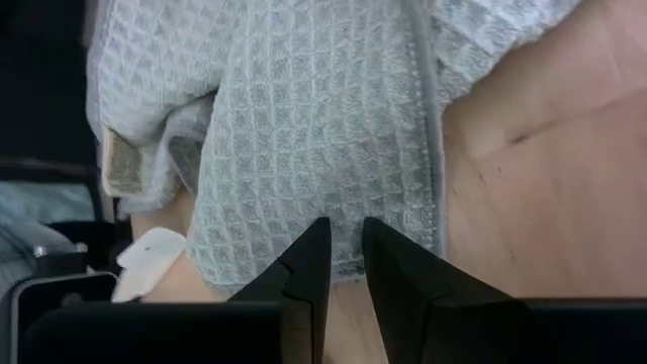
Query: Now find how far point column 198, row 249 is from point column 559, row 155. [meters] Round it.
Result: 0.12 m
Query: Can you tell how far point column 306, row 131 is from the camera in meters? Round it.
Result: 0.10 m
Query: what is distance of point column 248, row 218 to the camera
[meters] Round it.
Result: 0.11 m
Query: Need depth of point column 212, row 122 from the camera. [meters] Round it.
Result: 0.11 m
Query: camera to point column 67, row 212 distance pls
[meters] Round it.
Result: 1.79 m
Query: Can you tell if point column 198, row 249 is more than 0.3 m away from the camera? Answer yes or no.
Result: no
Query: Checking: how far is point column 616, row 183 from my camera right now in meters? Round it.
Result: 0.07 m
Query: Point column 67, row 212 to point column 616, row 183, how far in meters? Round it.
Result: 2.26 m
